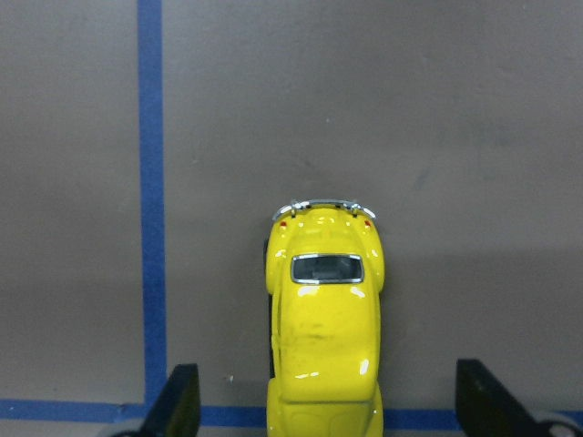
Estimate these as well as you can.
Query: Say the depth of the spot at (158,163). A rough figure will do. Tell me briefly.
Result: Roughly 18 centimetres.
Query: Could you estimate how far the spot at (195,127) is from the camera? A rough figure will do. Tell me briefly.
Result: The spot at (195,127) sits about 18 centimetres away.
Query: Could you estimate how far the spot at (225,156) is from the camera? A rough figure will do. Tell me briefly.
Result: Its depth is about 18 centimetres.
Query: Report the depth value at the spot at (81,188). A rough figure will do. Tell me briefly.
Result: Around 18 centimetres.
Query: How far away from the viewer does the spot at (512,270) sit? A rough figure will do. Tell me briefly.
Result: Estimated at 18 centimetres.
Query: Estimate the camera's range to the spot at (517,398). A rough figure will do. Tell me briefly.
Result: Close to 19 centimetres.
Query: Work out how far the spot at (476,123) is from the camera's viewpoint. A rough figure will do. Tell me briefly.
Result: That's 18 centimetres.
